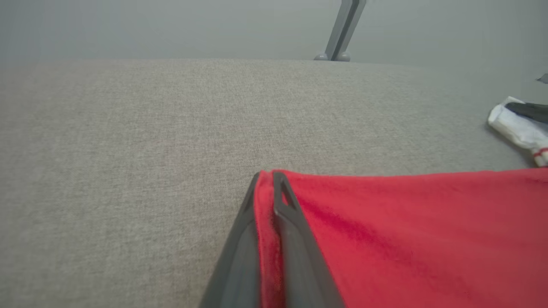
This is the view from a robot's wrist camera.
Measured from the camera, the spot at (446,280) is 10 cm away.
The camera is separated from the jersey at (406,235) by 11 cm.
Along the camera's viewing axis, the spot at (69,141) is 13 cm out.
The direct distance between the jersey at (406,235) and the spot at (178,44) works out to 54 cm.
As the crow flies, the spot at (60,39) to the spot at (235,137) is 52 cm.
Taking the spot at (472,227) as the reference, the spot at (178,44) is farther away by 33 cm.
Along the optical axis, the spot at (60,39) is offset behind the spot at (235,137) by 24 cm.
